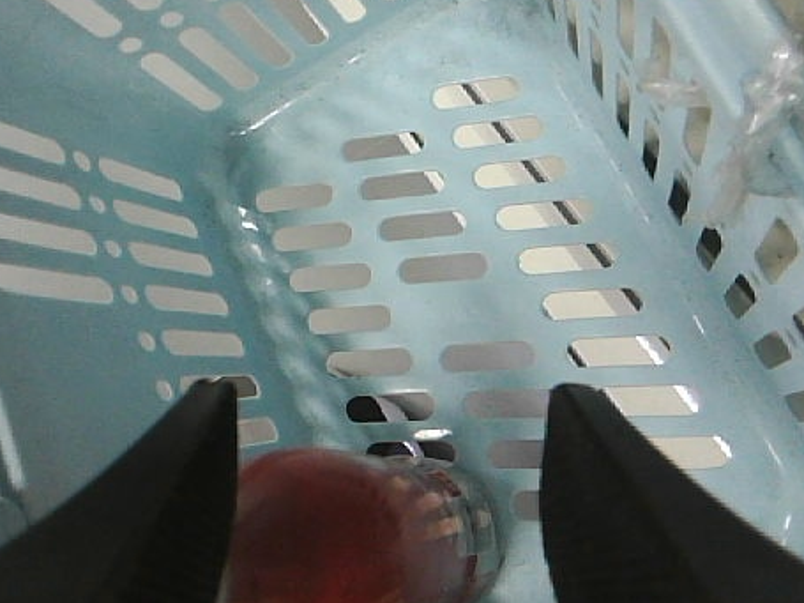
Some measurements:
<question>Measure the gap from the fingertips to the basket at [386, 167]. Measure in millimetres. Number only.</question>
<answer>237</answer>
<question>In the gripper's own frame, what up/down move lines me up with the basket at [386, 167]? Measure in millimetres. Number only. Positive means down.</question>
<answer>31</answer>
